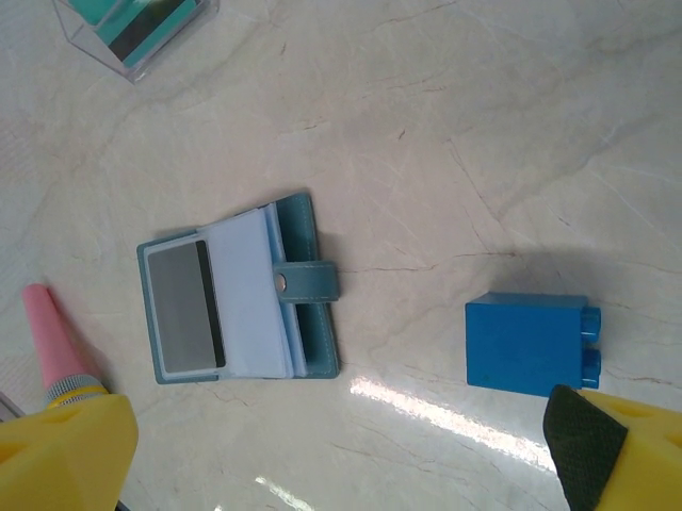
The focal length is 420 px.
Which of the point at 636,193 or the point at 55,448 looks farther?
the point at 636,193

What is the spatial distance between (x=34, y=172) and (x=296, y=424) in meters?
0.40

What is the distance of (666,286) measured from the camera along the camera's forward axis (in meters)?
0.15

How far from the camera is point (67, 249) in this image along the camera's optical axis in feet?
1.34

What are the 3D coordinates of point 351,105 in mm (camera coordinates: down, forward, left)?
(-78, 216, -8)

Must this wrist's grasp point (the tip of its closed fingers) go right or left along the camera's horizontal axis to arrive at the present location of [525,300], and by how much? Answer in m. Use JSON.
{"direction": "right", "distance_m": 0.070}

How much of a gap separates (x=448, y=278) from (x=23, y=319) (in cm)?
51.0

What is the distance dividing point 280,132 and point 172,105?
0.11 meters

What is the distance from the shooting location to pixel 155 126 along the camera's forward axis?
314mm

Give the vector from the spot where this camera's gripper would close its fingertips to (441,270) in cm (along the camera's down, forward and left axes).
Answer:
(-2.9, 10.1, -4.8)

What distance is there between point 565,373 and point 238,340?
0.18 meters

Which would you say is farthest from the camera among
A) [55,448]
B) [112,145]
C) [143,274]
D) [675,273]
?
[112,145]

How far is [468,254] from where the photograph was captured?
0.19m

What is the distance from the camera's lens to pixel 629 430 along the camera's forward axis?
69 millimetres

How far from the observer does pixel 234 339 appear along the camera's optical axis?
0.847ft

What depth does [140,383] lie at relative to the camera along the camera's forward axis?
34.9 cm

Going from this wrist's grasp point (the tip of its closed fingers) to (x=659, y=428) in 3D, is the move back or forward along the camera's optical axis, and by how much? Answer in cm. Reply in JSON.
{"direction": "back", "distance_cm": 2.3}

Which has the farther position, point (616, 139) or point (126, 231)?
point (126, 231)

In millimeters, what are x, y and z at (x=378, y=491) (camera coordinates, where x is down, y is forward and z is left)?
(125, 221, -23)

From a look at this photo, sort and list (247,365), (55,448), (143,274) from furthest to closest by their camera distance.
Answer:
1. (143,274)
2. (247,365)
3. (55,448)

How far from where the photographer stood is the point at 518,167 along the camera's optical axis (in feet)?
0.56

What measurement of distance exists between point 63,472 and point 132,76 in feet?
1.07

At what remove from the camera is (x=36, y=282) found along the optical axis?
45.6 centimetres

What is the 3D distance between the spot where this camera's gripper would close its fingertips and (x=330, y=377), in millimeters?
137

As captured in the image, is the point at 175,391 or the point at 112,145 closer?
the point at 175,391

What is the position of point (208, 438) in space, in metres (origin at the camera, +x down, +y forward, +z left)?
(0.131, 0.301, 0.092)

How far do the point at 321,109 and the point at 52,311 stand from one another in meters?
0.36
